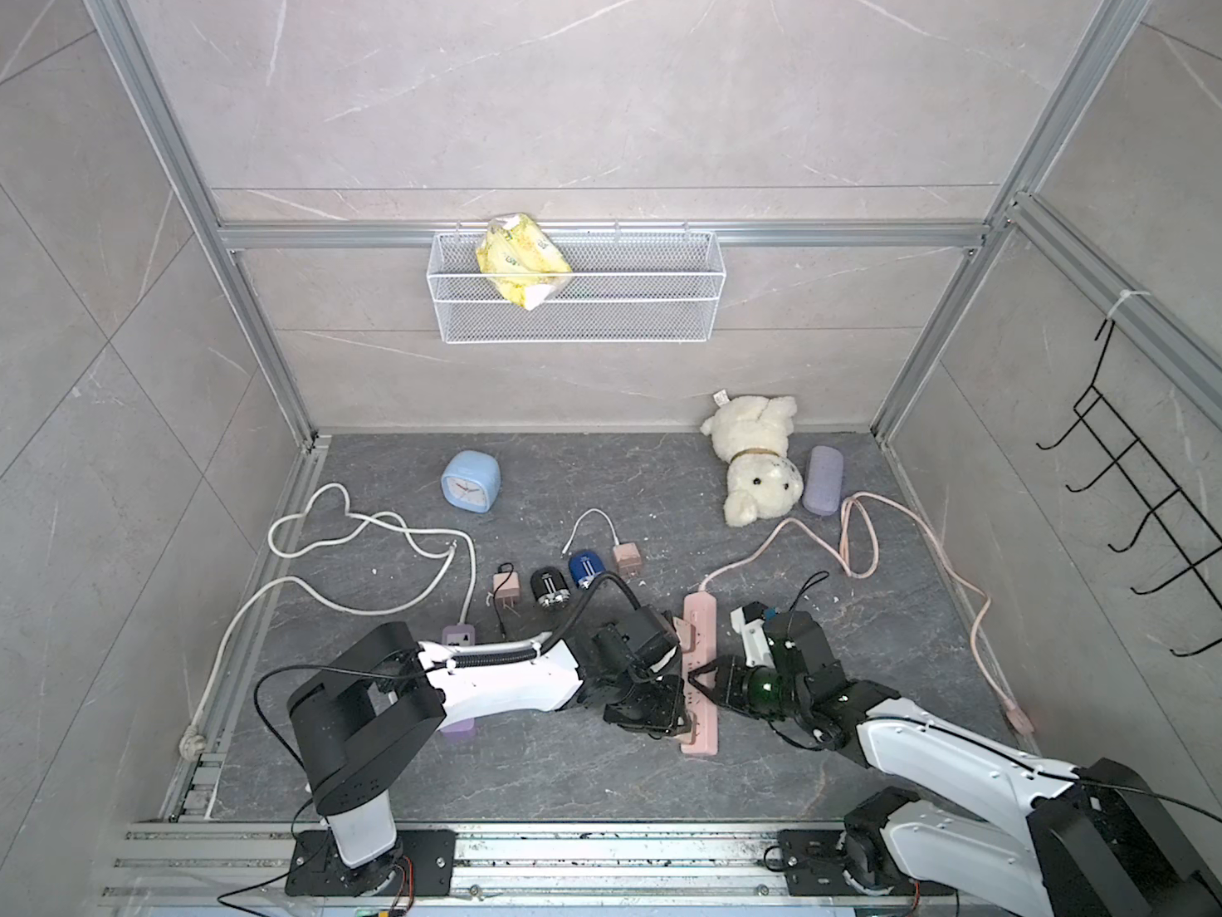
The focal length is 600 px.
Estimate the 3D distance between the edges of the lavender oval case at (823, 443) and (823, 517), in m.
0.165
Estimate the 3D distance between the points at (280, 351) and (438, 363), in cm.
28.8
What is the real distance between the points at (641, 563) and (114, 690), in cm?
75.0
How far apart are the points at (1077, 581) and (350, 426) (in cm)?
125.5
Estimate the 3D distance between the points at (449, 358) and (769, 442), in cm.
61.2
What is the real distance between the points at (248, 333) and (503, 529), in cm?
56.0
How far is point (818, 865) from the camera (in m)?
0.746
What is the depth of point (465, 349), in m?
1.116
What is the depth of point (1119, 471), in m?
0.741
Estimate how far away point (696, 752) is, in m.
0.815
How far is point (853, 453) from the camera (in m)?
1.197
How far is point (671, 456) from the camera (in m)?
1.197
